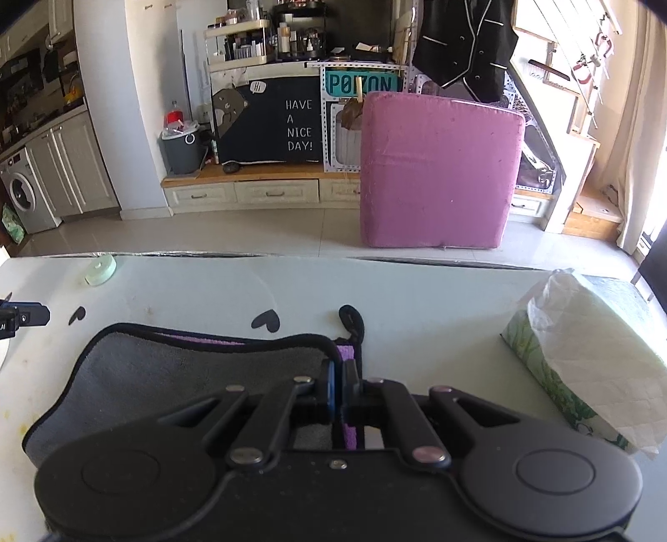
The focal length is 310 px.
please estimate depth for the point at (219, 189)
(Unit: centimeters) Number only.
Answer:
163.1
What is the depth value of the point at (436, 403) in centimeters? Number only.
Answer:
8.2
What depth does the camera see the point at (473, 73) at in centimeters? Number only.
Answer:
103.5
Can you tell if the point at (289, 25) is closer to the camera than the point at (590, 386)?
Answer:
No.
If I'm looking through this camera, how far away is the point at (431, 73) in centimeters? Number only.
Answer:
109.3
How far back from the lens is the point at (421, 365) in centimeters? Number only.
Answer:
25.0
